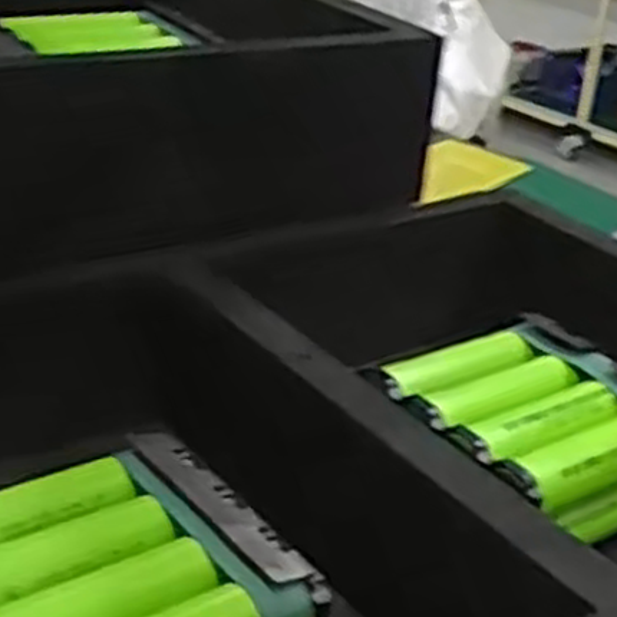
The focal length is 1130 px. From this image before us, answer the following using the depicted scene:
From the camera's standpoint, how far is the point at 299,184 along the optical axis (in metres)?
0.692

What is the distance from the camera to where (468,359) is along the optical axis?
2.169 feet

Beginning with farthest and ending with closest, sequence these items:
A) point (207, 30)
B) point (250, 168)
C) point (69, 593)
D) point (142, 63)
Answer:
1. point (207, 30)
2. point (250, 168)
3. point (142, 63)
4. point (69, 593)

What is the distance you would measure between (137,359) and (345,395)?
102 mm

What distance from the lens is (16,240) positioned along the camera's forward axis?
25.49 inches

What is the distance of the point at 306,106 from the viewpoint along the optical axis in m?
0.680

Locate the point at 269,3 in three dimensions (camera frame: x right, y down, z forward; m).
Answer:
(-0.028, -0.220, 0.809)

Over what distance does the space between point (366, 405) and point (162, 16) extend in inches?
15.66

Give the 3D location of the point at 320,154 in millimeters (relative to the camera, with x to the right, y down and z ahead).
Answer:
(8, -95, 696)

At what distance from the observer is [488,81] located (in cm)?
182.9

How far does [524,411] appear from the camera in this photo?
61.3 cm

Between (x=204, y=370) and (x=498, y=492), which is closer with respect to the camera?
(x=498, y=492)

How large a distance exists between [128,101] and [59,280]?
0.333 feet

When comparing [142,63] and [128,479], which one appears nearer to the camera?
[128,479]

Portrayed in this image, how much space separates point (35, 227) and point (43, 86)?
4.06 inches

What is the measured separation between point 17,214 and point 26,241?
2.0 centimetres

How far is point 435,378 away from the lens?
0.645 m

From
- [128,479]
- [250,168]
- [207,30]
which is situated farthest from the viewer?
[207,30]

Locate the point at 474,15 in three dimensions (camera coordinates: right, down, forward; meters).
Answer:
(0.263, -0.465, 1.774)

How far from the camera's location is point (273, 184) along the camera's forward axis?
0.676 meters

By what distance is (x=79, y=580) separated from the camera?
1.511 feet

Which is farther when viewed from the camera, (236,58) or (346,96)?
(346,96)
